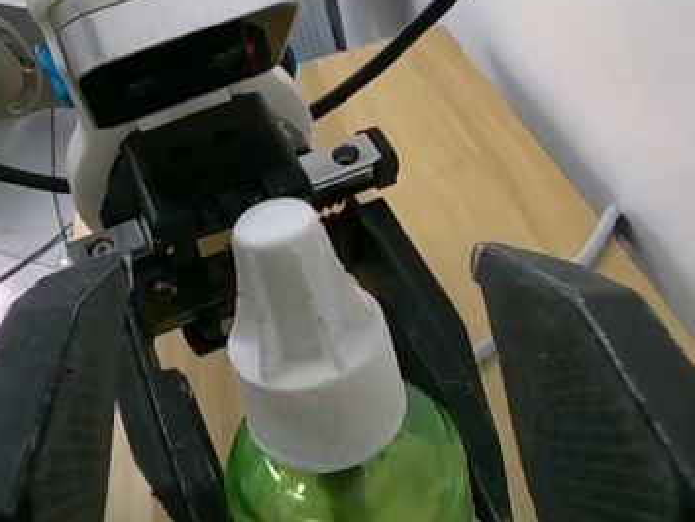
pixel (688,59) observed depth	35.0 cm
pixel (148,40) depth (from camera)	12.5 cm
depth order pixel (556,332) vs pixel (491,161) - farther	Pixel (491,161)
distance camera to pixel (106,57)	12.5 cm
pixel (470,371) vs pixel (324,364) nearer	Pixel (324,364)
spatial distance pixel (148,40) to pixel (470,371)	8.7 cm
